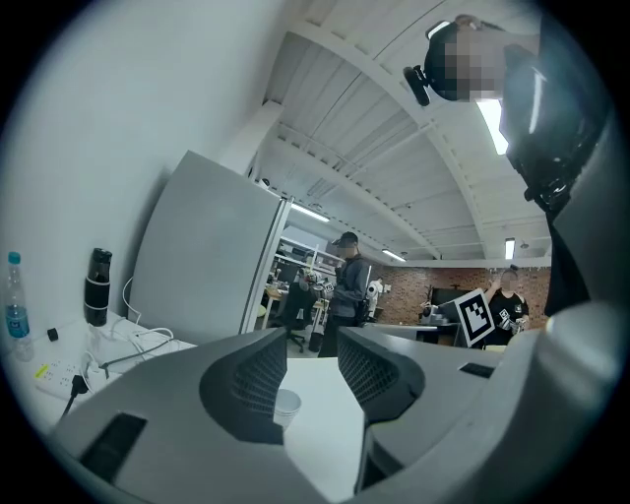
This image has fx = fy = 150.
[request] Which is further into the scene, the point at <410, 276> or the point at <190, 277>? Reply in plain English.
[reply] It's the point at <410, 276>.
[request] What's farther from the viewpoint: the point at <374, 196> or the point at <295, 361>? Reply in plain English.
[reply] The point at <374, 196> is more distant.
[request] Checking: how far is the point at <307, 212> from my camera right now? Give it in feet. Reply in plain English.
[reply] About 10 ft.
[request] Let me know the depth of the point at <255, 305>. Give it in feet. Reply in plain English.
[reply] That's 2 ft.
[request] Could you estimate how far the point at <340, 189> is from the camera? Give it in feet. Reply in plain English.
[reply] That's 9 ft.
